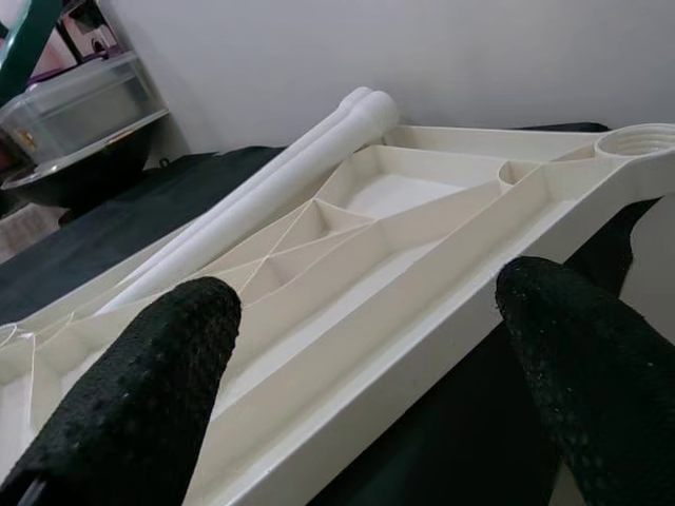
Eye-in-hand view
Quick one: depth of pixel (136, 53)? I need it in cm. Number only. 89
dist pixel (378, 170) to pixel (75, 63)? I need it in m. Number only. 0.89
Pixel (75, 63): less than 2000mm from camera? Yes
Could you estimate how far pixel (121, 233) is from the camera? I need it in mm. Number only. 658
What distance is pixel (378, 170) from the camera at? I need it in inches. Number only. 19
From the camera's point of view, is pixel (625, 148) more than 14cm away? Yes
